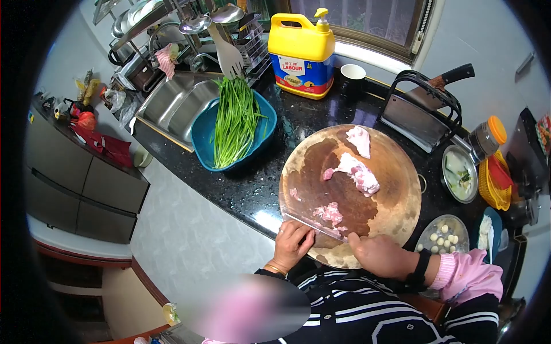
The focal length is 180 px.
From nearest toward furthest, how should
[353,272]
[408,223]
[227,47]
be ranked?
[353,272]
[408,223]
[227,47]

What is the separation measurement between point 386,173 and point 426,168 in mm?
176

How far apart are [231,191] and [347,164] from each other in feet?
1.09

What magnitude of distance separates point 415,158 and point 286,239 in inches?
17.79

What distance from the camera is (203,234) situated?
1252 mm

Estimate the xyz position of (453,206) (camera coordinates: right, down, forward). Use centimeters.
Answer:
(53.7, 12.4, 40.1)

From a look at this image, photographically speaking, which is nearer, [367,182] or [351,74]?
[367,182]

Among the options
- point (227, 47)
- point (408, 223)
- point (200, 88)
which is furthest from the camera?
point (200, 88)

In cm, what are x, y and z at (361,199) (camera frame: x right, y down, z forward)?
(16.7, 7.3, 41.1)

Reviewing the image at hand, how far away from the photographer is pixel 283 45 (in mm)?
407

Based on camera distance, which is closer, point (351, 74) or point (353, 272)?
point (353, 272)

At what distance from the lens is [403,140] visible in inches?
19.41

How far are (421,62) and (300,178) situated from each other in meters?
0.51

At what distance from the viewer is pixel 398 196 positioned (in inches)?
15.71

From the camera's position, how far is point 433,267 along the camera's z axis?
186 millimetres

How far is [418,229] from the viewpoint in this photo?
390mm

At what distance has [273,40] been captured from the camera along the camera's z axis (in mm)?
415

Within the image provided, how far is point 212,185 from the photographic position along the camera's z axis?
517 millimetres

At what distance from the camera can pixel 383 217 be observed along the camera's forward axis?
0.39 m

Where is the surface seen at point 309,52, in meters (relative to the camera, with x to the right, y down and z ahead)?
(0.043, -0.312, 0.394)

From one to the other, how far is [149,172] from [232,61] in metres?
1.81

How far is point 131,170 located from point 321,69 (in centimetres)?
250.0

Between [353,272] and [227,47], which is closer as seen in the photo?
[353,272]
